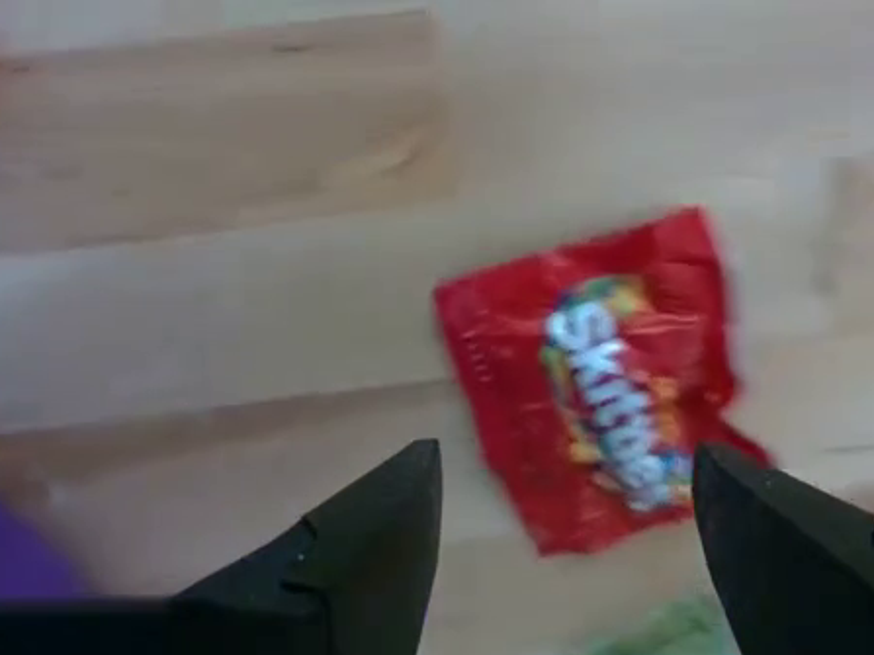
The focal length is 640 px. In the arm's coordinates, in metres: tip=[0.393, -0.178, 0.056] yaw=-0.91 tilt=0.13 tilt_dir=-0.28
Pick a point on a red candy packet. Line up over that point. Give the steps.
Red candy packet: pixel (581, 325)
Where the gripper would land: (534, 386)
Gap right in the picture ≈ 0.011 m
Gap up in the picture ≈ 0.014 m
Picture right, in the arm's axes = (cos(yaw), sin(yaw)) = (cos(-0.91), sin(-0.91)) = (0.614, -0.790)
Picture up, in the arm's axes = (-sin(yaw), cos(yaw)) = (0.790, 0.614)
Move = gap right * picture right + gap up * picture up = 0.011 * (0.614, -0.790) + 0.014 * (0.790, 0.614) = (0.018, 0.000) m
Goal = tip + move = (0.393, -0.178) + (0.018, 0.000) = (0.411, -0.178) m
Length of the move = sqrt(0.018^2 + 0.000^2) = 0.018 m
Lined up to begin with (within 0.02 m)? 0.018 < 0.02, so yes
